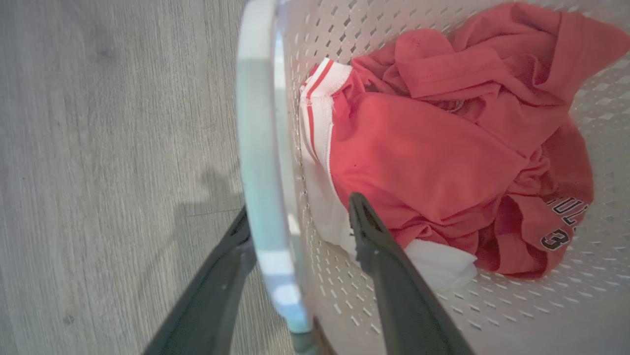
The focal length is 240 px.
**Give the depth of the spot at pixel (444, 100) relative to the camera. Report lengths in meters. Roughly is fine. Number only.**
0.19

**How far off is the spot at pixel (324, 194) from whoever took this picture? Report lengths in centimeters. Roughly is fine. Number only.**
18

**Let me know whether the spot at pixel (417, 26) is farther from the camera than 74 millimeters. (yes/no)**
Yes.

